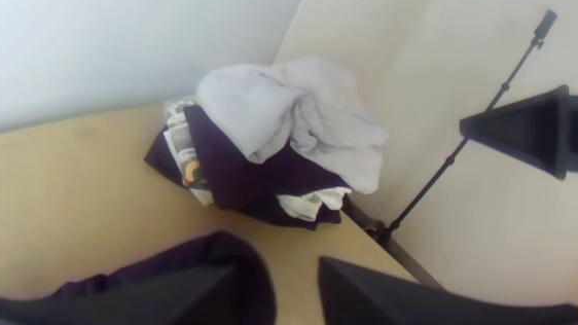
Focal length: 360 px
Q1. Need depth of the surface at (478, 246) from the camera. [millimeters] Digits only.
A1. 1503

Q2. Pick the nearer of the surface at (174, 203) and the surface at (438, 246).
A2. surface at (174, 203)

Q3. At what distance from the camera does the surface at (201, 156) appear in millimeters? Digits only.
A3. 433

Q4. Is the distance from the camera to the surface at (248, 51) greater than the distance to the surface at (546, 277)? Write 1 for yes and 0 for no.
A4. 0

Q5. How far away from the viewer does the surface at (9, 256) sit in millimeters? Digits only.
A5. 275

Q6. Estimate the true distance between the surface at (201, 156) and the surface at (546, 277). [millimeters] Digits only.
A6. 1670

